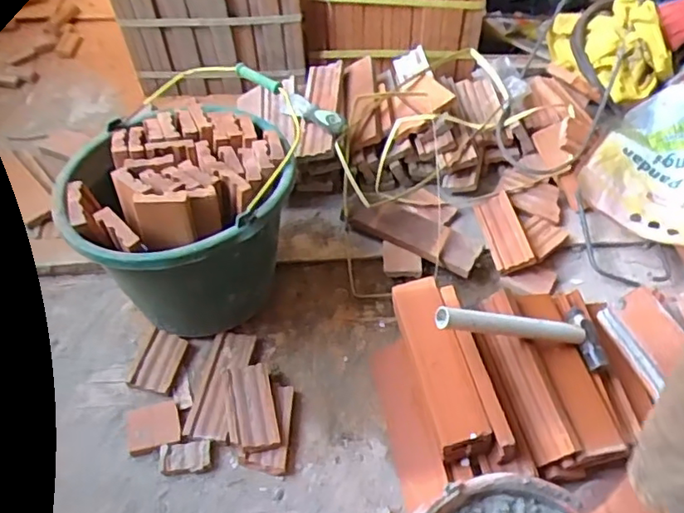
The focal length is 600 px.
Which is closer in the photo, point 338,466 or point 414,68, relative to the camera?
point 338,466

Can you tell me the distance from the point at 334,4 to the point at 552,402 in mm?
802

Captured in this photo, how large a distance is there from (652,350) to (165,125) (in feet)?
2.372

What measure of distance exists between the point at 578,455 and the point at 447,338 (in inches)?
8.03

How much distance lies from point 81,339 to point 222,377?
0.240m

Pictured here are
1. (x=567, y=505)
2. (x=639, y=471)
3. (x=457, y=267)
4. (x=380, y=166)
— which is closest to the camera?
(x=639, y=471)

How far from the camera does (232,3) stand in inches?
41.66

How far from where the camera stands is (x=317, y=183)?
1.045 m

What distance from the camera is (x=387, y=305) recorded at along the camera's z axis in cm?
92.4

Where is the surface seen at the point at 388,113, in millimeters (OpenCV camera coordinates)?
(78, -242, 1014)

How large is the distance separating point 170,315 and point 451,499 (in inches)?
17.57

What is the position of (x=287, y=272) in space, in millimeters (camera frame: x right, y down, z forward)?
(-87, 26, 955)

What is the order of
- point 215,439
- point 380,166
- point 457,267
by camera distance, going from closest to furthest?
1. point 215,439
2. point 457,267
3. point 380,166

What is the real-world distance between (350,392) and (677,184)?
0.622 m

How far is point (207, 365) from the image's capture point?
84.6 centimetres

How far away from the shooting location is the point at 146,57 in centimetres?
113.4

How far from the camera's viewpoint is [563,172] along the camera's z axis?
3.293 ft

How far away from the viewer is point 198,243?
68.8 cm

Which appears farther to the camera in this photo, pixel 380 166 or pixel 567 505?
pixel 380 166

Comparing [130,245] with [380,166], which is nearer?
[130,245]

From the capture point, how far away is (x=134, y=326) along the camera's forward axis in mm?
896

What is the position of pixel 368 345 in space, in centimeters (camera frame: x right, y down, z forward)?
(3.9, 13.2, 88.4)

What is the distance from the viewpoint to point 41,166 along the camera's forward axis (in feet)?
3.474
